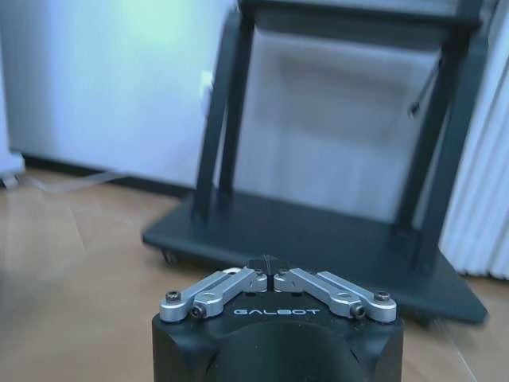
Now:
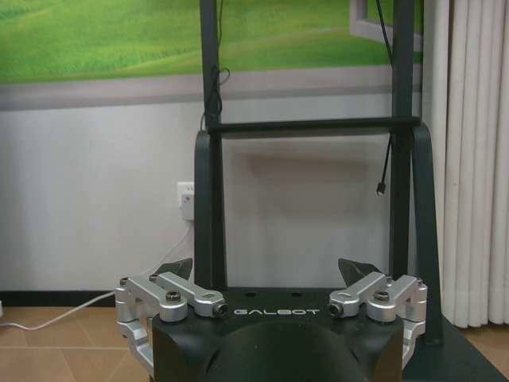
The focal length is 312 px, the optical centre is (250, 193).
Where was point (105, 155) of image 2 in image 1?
[134, 31]
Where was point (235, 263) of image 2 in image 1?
[246, 168]
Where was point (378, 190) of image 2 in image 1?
[411, 110]
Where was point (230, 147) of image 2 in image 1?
[263, 43]
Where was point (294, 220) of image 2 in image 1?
[314, 136]
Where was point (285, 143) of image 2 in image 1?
[323, 49]
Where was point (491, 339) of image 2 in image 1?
[484, 288]
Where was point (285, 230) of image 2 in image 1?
[303, 144]
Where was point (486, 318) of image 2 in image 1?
[486, 269]
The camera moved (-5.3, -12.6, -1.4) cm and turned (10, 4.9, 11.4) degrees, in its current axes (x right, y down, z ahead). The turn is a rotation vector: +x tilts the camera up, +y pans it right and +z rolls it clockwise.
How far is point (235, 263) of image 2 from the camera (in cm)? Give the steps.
Same point in image 1: (246, 168)
Lens distortion: small
With the camera's turn undone = (246, 168) rotated by (-10, -4.9, -11.4) degrees = (220, 226)
Shift in y = 226 - 263 = -37 px
Pixels from centre = 226 - 193 = 33 px
Depth = (focal length * move down - pixels from centre * move ahead) / shift = (312 * (-12.6) - 33 * (-1.4)) / (-37) = (-3931.2 - (-46.2)) / (-37) = -3885 / (-37) = 105.0 cm
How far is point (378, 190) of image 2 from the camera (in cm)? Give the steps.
Same point in image 1: (411, 110)
Lens distortion: small
With the camera's turn undone = (411, 110) rotated by (-10, -4.9, -11.4) degrees = (361, 143)
Shift in y = 143 - 190 = -47 px
Pixels from centre = 143 - 193 = -50 px
Depth = (focal length * move down - pixels from centre * move ahead) / shift = (312 * (-12.6) - (-50) * (-1.4)) / (-47) = (-3931.2 - 70) / (-47) = -4001.2 / (-47) = 85.1 cm
